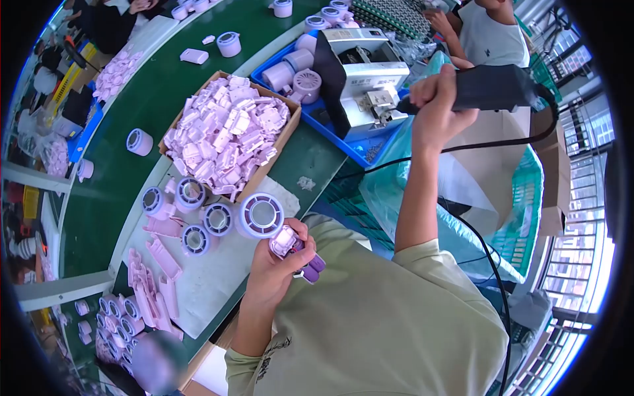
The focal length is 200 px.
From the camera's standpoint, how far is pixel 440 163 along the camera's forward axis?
0.606 m

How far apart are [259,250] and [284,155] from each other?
0.650 feet

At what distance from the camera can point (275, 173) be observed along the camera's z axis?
0.380m

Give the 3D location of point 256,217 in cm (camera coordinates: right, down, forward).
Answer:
(-6.1, 2.9, 23.0)

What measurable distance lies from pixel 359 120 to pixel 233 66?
384 mm

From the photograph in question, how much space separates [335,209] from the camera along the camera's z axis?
1115 mm

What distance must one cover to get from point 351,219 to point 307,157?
821 mm

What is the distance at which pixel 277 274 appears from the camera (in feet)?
0.739

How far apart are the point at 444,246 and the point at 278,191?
37.8 centimetres

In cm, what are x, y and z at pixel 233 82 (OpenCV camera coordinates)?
(-14.1, -20.6, 31.9)

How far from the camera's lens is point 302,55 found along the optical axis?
0.365 metres

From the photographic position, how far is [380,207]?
0.466m

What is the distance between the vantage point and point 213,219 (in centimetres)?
30.6

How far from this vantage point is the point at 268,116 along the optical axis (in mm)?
312

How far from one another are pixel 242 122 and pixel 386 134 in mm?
291

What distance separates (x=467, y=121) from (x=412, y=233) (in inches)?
7.38

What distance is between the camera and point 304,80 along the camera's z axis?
35.0 cm

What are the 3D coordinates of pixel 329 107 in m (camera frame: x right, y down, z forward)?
(0.039, -0.170, 0.377)
